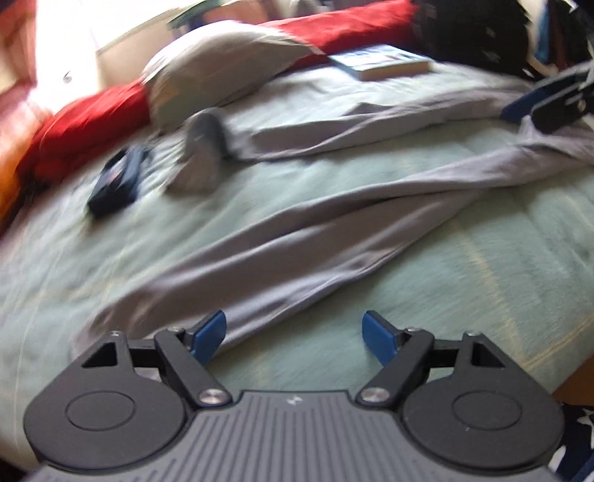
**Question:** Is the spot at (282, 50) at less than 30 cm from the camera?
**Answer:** no

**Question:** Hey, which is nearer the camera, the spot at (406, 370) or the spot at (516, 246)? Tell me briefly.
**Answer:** Closer: the spot at (406, 370)

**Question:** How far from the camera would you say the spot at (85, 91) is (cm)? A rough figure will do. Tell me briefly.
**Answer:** The camera is 136 cm from the spot at (85, 91).

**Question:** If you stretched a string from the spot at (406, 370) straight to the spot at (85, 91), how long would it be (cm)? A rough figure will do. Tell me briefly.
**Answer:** Roughly 239 cm in a straight line.

